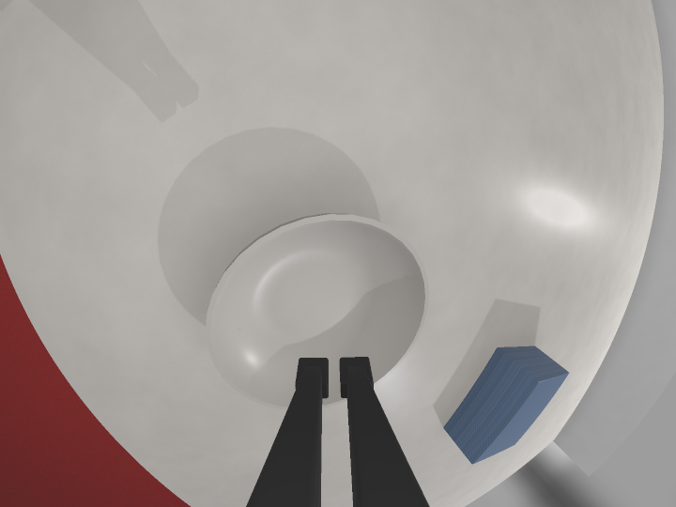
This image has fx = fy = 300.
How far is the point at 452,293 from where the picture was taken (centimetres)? 24.2 cm
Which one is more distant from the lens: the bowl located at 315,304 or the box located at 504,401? The box
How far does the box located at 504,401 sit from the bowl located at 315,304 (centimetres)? 25.6 cm
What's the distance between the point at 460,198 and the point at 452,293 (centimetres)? 8.2 cm
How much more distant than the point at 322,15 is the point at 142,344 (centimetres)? 3.3 cm
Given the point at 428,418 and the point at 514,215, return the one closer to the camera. The point at 514,215
